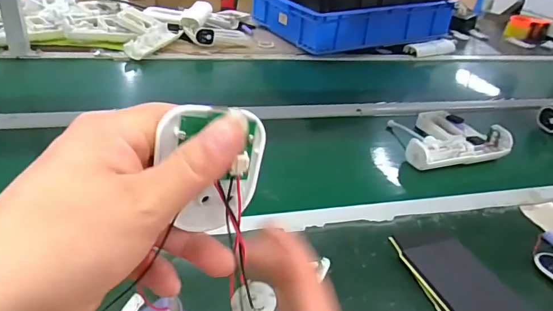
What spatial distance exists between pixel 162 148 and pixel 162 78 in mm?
1044

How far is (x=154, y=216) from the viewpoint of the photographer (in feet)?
0.453

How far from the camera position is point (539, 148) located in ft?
3.128

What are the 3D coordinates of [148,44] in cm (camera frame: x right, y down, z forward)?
(-35.2, -30.4, 109.7)

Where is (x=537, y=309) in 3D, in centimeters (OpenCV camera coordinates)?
(32.8, 19.4, 53.3)

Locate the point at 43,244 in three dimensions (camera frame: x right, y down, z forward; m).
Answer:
(-0.071, 0.027, 0.119)

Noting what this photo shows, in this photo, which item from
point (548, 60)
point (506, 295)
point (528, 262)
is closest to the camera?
point (506, 295)

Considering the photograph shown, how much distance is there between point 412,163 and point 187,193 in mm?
702

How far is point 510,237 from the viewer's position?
628 millimetres

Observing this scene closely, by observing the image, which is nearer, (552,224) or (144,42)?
(552,224)

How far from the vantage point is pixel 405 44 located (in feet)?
4.499

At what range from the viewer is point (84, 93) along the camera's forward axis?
1.133 m

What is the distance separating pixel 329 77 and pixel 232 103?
0.317 metres

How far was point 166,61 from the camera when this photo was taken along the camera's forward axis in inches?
44.18

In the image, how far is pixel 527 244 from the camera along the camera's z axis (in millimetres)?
624

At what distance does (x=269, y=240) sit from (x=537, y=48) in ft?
5.964

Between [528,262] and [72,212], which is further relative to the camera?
[528,262]

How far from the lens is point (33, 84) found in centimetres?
109.5

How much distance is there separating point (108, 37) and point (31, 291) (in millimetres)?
1133

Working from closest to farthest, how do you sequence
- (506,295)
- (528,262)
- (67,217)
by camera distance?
(67,217)
(506,295)
(528,262)

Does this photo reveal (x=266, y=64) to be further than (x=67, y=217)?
Yes

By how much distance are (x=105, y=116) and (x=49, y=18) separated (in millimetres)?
1224

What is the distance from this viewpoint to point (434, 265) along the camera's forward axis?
549 mm
